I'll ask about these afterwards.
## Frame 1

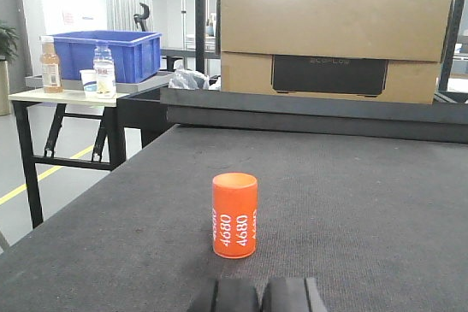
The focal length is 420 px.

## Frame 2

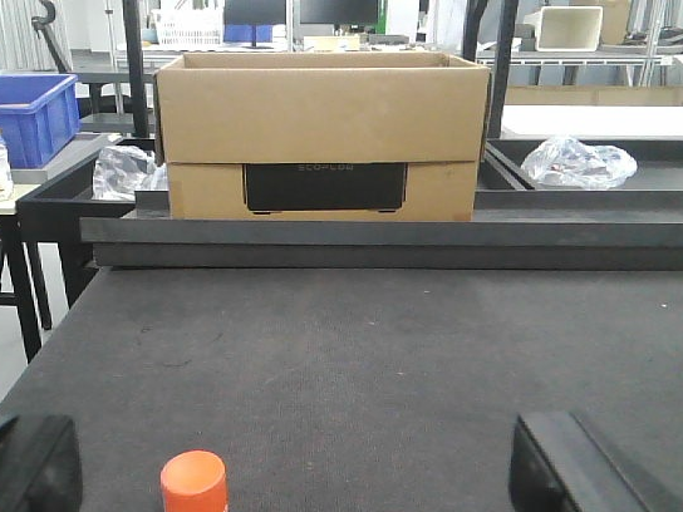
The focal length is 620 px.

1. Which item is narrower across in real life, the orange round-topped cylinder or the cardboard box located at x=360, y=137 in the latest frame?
orange round-topped cylinder
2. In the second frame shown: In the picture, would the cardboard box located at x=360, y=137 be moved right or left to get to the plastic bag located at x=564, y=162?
right
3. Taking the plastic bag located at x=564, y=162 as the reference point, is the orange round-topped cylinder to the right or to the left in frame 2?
left
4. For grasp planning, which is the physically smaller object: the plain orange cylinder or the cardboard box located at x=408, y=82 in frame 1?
plain orange cylinder
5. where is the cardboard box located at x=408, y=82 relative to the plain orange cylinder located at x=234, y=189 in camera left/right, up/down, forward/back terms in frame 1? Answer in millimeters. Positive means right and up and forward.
[347, 222, 491]
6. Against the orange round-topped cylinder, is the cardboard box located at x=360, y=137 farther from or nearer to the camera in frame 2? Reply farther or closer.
farther
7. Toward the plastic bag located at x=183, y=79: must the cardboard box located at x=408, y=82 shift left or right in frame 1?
left
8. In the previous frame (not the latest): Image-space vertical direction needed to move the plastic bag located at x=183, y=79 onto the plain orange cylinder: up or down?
down
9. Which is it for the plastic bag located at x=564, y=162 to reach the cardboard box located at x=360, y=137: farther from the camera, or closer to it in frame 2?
closer
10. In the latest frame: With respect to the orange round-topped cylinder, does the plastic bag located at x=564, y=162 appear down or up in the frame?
up
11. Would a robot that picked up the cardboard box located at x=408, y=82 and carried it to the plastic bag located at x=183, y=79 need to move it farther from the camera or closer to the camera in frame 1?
farther
